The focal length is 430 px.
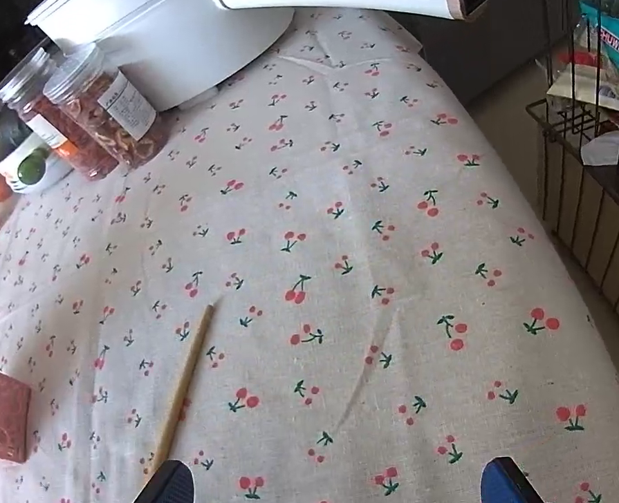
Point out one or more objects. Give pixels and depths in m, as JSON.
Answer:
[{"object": "wooden chopstick", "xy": [186, 380], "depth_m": 0.223}]

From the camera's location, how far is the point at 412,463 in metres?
0.155

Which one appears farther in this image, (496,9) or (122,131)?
(496,9)

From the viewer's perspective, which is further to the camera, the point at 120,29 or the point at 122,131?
the point at 122,131

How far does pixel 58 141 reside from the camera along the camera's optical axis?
0.341 meters

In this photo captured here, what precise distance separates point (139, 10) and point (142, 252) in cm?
19.9

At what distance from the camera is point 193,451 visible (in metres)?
0.198

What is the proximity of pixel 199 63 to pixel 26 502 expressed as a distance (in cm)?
37.9

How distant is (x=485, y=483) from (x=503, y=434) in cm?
5.7

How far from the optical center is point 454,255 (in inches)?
7.93

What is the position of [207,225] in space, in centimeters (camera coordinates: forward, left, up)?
(28.6, 6.9, 1.9)

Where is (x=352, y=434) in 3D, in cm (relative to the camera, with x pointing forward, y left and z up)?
(17.3, -1.8, -8.0)

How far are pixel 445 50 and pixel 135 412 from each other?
58.8cm

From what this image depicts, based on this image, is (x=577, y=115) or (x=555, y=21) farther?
(x=555, y=21)

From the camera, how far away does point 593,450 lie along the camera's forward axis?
0.128 meters

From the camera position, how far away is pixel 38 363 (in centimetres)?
29.1

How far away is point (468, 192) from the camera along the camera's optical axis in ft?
0.718

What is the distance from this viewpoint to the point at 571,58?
28.9 centimetres
